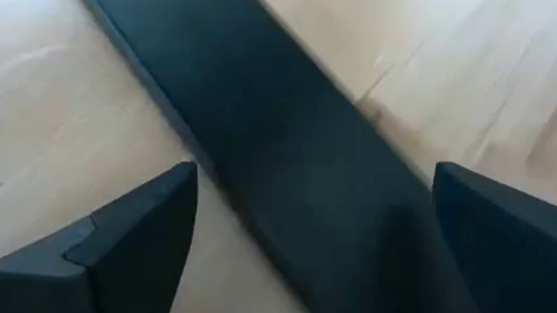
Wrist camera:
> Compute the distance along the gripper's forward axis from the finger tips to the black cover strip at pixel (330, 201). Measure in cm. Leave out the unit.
0.7
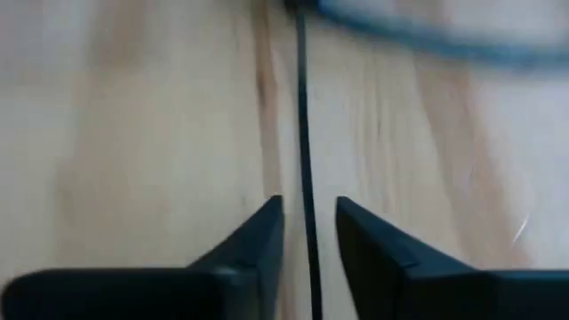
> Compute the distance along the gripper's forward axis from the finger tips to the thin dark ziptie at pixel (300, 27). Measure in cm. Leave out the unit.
8.6
